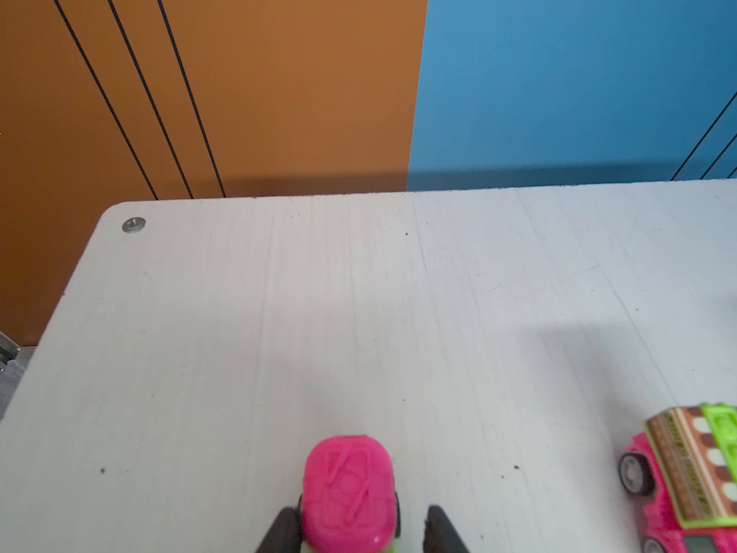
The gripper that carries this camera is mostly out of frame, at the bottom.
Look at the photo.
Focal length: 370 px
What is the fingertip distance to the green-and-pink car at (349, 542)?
Something like 0.3 inches.
